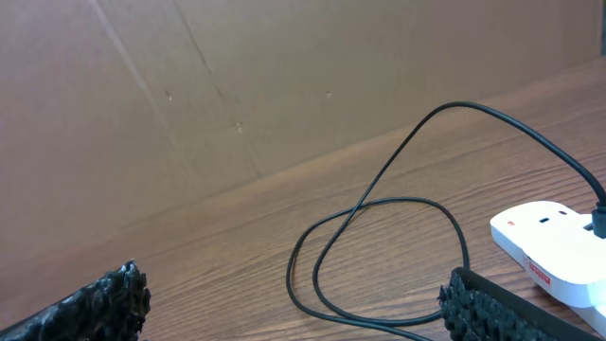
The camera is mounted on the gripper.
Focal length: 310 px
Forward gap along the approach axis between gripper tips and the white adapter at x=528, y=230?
about 5.9 in

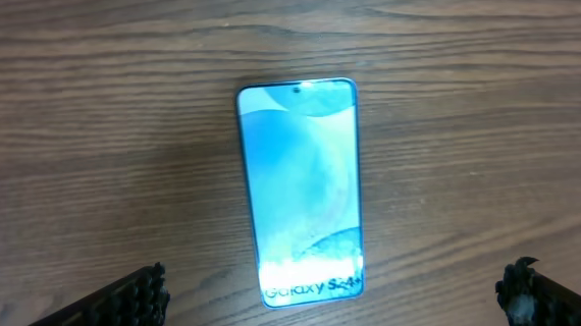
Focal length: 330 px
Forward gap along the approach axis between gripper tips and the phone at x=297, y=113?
about 5.1 in

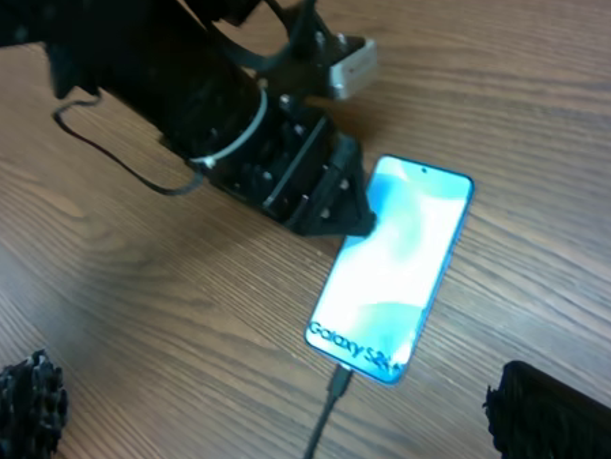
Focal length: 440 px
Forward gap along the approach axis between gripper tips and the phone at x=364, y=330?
about 7.3 in

